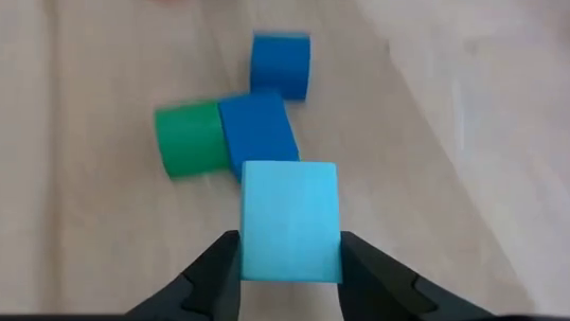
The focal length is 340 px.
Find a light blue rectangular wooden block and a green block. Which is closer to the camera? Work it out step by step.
Light blue rectangular wooden block: pixel (290, 231), depth ≈ 9.8 cm
Green block: pixel (192, 141), depth ≈ 15.4 cm
Depths: 9.8 < 15.4
Answer: light blue rectangular wooden block
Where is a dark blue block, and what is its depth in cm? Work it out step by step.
Position in the image: (281, 50)
Edges: (251, 65), (309, 67)
Apparent size = √((309 - 251)² + (67 - 65)²) = 58 px
True size ≈ 3.0 cm
Distance from the camera = focal length · true size / apparent size = 340 · 3.0 / 58 = 17.6 cm
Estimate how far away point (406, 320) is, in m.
0.062
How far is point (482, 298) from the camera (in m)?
0.140
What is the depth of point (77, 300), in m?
0.143
